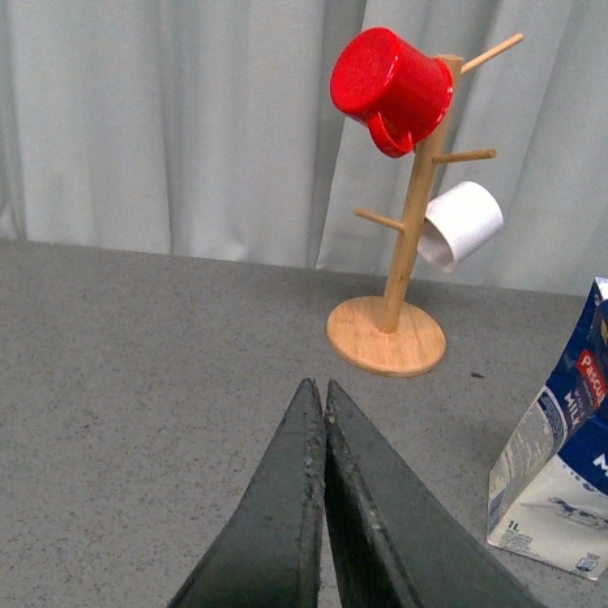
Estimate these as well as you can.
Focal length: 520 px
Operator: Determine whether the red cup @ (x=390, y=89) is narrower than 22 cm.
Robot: Yes
